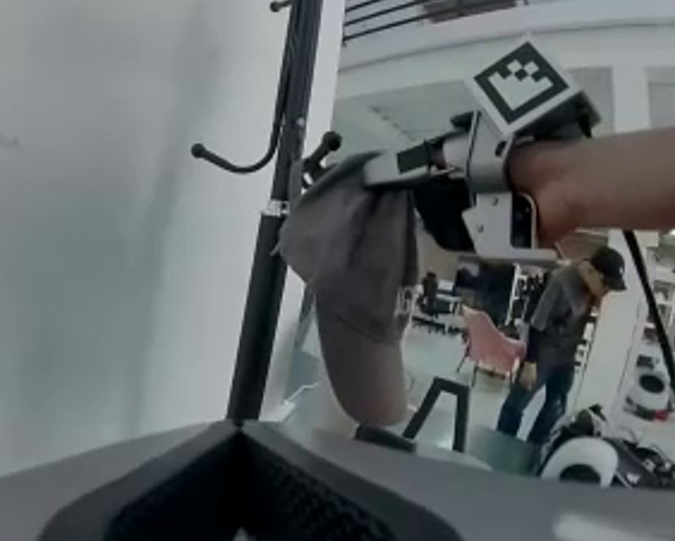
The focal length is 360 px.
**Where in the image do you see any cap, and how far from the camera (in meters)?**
(360, 276), 0.335 metres

